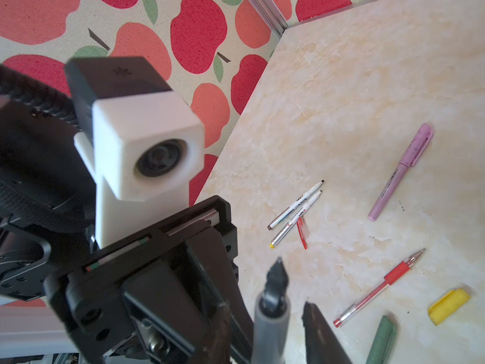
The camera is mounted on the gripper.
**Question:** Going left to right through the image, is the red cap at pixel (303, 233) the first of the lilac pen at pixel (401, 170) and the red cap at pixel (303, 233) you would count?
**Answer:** yes

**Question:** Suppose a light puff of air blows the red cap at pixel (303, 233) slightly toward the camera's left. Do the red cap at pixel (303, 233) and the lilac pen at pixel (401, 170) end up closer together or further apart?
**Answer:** further apart

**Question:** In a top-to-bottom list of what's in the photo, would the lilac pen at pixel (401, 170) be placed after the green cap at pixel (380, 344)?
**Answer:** no

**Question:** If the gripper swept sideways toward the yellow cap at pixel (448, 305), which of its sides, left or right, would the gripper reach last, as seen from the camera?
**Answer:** right

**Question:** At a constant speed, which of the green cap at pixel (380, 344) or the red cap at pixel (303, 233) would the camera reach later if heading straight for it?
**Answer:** the red cap

